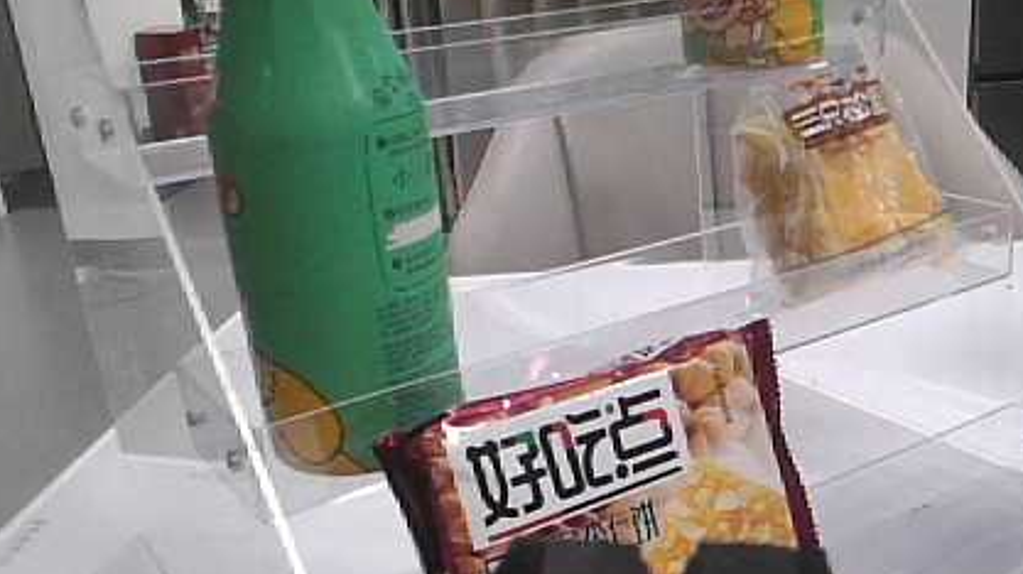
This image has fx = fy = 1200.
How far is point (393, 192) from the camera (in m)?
0.363
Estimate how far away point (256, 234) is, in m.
0.360
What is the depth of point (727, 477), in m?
0.399
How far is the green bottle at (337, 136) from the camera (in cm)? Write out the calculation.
True size: about 6.4 cm
Endpoints: (213, 160), (427, 119)
Apparent size = sqrt((427 - 213)^2 + (160 - 119)^2) = 218 px
Distance = focal length * true size / apparent size = 1200 * 6.4 / 218 = 35.2 cm
